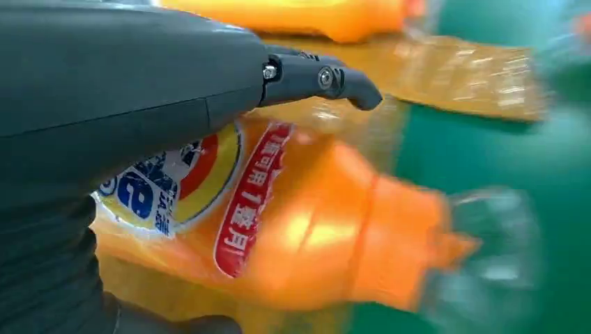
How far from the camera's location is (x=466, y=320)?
0.16m

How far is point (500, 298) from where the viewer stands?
0.16m

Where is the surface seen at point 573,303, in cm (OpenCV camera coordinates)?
(14.6, 7.2, 15.8)

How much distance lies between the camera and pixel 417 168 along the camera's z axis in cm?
22.9

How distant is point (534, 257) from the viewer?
176 mm

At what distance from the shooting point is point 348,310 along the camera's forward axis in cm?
16.7

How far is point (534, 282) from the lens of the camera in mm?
168

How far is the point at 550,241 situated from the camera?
18.1 centimetres

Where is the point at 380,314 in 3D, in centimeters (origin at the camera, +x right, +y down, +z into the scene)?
(4.4, 8.1, 16.4)

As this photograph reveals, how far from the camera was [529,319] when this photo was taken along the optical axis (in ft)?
0.51

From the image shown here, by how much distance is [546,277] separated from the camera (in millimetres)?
169
